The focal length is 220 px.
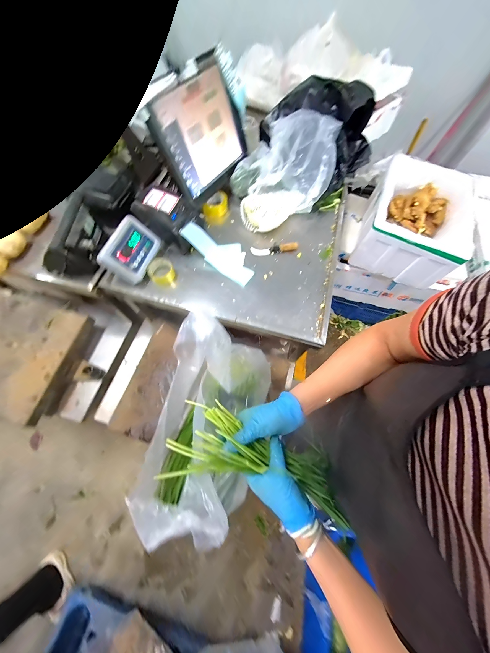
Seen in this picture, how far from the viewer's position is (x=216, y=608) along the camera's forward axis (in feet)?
3.356

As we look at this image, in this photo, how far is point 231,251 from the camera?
0.830m

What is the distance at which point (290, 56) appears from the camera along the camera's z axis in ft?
2.964

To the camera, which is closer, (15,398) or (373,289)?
(15,398)

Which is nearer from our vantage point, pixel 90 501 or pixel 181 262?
pixel 181 262

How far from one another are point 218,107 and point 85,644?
2122 millimetres

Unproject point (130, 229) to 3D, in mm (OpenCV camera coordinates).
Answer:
(-391, -334, 737)

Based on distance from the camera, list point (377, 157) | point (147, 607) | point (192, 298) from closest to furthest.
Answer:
point (192, 298), point (147, 607), point (377, 157)

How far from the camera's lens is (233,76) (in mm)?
791

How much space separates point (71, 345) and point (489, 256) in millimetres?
1987

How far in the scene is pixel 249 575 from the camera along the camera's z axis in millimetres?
1070

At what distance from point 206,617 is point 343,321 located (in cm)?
176.3

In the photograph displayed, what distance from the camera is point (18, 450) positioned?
1205 millimetres

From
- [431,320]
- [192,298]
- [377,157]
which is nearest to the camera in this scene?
[431,320]

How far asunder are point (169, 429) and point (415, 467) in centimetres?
69.8

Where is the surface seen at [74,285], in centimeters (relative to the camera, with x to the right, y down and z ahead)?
(-61.1, -14.6, 77.1)

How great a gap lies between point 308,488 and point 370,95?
1326 millimetres

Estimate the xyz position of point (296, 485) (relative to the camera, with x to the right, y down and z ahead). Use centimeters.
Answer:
(8.5, 26.1, 35.4)

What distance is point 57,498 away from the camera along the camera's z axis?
1121mm

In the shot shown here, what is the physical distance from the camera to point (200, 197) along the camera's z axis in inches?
34.92

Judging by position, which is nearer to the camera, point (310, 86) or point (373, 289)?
point (310, 86)

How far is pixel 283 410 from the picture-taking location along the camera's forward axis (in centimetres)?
35.5

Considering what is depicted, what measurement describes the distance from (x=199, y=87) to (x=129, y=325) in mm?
947
